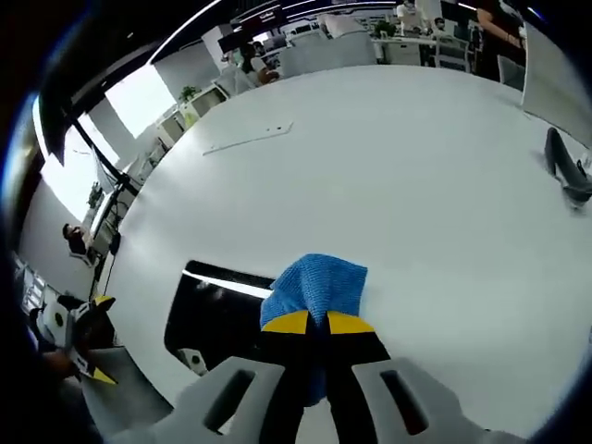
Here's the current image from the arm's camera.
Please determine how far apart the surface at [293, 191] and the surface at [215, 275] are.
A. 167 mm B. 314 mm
A
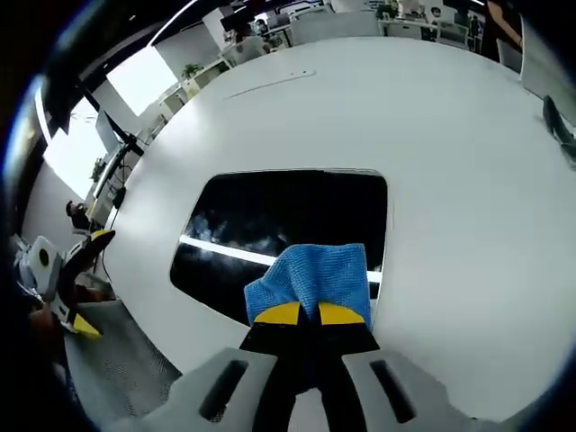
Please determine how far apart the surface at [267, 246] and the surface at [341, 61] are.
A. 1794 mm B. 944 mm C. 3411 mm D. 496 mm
D
